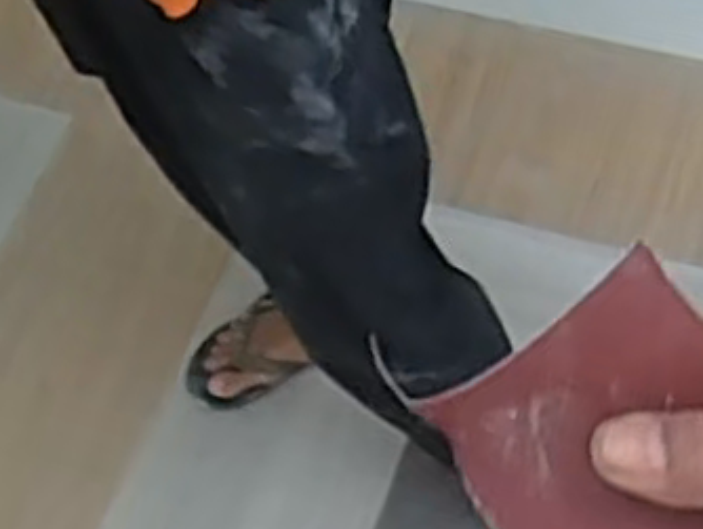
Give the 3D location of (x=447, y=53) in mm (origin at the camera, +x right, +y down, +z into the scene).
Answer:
(135, -298, 1929)

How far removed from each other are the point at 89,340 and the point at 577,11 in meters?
0.773

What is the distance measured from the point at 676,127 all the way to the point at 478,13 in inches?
12.55

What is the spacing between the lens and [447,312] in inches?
45.26

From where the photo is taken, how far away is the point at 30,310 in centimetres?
170.4

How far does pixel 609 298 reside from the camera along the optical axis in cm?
33.8

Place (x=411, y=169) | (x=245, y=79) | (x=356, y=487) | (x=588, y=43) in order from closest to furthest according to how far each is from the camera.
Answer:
1. (x=245, y=79)
2. (x=411, y=169)
3. (x=356, y=487)
4. (x=588, y=43)

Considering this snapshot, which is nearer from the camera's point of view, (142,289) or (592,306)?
(592,306)

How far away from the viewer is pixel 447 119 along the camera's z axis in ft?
6.490

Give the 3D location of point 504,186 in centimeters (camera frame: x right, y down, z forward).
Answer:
(19.7, -10.1, 175.9)

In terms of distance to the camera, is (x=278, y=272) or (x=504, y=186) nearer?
(x=278, y=272)

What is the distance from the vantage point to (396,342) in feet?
3.626

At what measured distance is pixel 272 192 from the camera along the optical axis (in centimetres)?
99.5

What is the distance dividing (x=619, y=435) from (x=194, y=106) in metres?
0.681

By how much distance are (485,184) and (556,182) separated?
9.3 cm

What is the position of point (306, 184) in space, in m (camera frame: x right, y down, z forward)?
(-0.032, -0.057, 0.986)

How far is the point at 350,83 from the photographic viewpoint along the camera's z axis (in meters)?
0.953

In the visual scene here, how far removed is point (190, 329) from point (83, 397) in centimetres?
15.3

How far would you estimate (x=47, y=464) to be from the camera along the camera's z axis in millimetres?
1651

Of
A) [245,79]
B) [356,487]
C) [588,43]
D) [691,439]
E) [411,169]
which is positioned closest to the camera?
[691,439]

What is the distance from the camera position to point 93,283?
5.669 ft

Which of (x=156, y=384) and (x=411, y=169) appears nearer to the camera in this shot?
(x=411, y=169)

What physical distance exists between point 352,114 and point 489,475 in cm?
62.6
